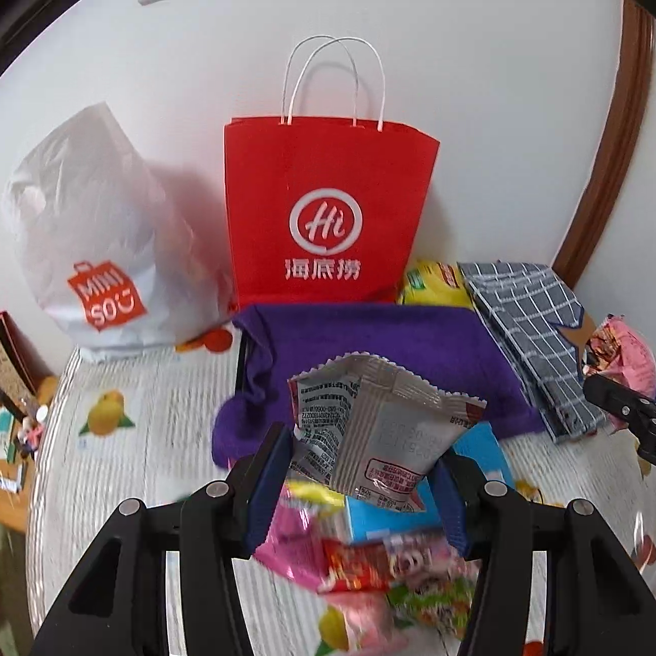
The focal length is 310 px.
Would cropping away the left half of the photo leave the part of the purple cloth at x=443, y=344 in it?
yes
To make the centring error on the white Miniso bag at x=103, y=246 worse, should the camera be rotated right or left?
right
